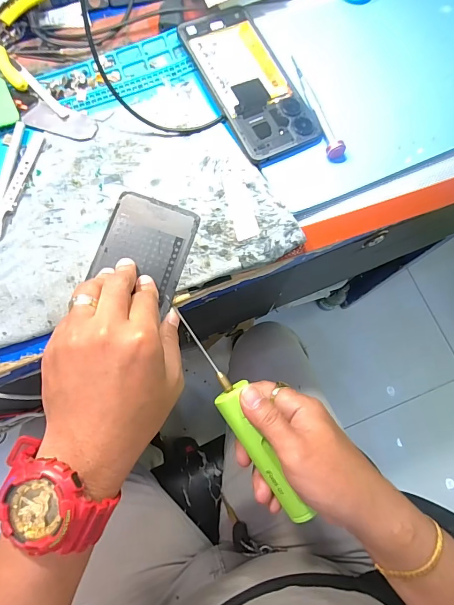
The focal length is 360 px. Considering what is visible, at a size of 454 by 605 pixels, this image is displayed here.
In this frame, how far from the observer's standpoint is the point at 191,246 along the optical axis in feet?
1.04

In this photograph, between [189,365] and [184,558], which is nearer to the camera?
[184,558]

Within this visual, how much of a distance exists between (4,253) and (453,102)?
454 mm

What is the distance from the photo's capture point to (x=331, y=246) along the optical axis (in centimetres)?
35.2

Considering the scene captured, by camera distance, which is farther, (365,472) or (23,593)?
(365,472)

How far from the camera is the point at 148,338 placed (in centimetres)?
23.8

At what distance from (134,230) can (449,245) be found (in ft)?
3.81

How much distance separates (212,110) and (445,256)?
3.574 feet

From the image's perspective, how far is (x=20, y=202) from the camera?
324 millimetres

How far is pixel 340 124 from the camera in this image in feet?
1.12

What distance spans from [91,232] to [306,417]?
244 millimetres

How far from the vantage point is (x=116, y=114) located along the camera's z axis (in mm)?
350

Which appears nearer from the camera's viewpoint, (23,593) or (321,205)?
(23,593)

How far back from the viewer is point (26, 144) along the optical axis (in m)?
0.34

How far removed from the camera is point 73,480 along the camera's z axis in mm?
209

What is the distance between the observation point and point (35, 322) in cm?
29.9

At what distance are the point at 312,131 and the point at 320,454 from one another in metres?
0.28

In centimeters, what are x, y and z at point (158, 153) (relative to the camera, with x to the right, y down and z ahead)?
(-6.6, -14.2, 34.2)

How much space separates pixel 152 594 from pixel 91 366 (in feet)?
1.18

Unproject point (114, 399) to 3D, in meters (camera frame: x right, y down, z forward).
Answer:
(-0.072, 0.062, 0.228)

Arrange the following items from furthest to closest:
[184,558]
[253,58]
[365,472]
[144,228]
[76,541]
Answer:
[184,558] → [253,58] → [144,228] → [365,472] → [76,541]

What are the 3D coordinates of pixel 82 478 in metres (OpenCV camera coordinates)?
(-0.089, 0.108, 0.219)

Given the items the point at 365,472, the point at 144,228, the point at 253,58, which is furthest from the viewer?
the point at 253,58
